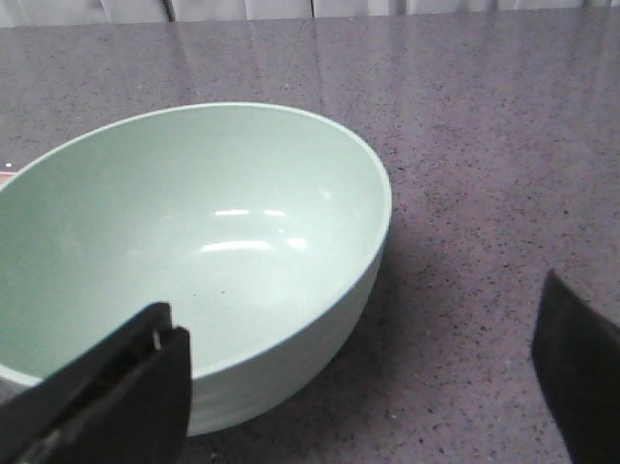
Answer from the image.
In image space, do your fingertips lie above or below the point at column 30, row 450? Above.
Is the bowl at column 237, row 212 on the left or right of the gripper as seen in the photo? Left.
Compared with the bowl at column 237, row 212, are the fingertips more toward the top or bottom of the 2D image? Bottom.
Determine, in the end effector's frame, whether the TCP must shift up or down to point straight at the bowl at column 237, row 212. Down.
